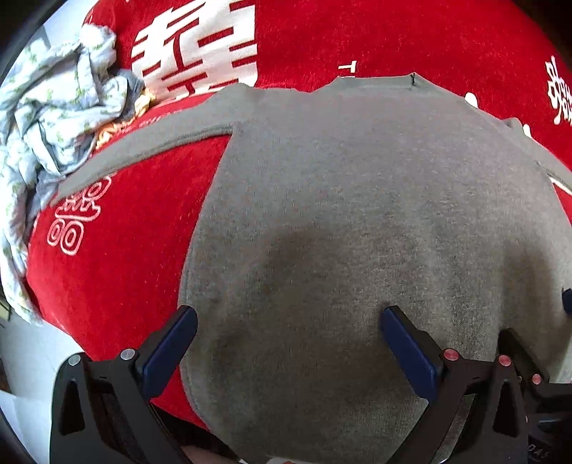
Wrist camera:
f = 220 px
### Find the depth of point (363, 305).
11.4 cm.

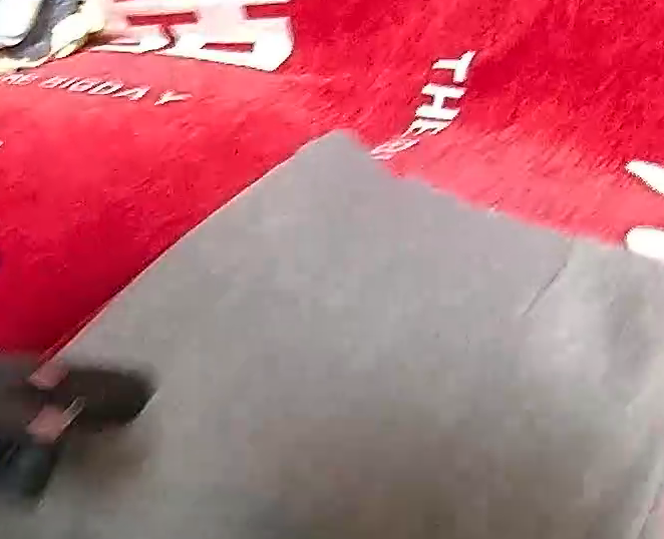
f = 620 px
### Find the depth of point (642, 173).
40.6 cm.

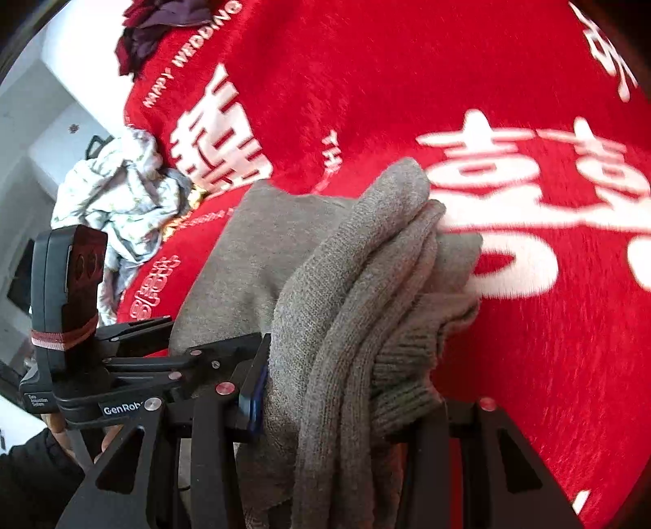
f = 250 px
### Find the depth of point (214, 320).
16.1 cm.

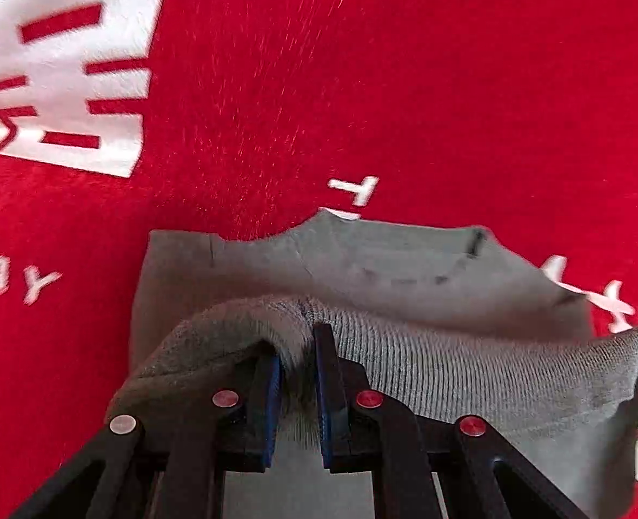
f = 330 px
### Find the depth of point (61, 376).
14.5 cm.

